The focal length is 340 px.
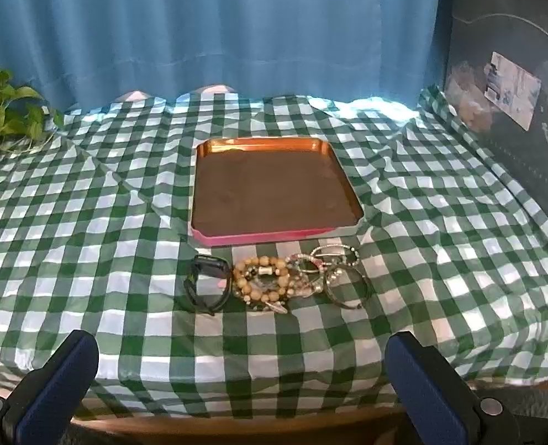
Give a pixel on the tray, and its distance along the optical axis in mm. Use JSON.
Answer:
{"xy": [274, 236], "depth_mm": 455}

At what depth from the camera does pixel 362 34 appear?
65.0 cm

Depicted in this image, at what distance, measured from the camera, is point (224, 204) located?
0.518 metres

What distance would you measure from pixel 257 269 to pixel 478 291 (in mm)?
316

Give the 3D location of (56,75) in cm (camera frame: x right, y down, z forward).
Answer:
(-50.6, -36.0, 63.1)

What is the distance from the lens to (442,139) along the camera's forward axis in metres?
0.717

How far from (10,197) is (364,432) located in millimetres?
942

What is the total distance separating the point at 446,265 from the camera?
44.6 centimetres

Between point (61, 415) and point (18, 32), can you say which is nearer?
point (61, 415)

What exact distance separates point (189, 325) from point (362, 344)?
7.71 inches

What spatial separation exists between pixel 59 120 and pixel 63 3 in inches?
10.97

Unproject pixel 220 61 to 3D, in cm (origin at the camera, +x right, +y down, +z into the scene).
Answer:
(-12.1, -38.5, 73.9)

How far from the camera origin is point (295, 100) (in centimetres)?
75.3

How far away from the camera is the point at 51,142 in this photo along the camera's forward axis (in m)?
0.642

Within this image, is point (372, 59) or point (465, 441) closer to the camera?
point (465, 441)

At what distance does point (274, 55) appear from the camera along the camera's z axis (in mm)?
680

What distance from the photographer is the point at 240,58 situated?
69.9 centimetres

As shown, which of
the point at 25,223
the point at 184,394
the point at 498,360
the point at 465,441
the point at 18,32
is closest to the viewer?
the point at 465,441
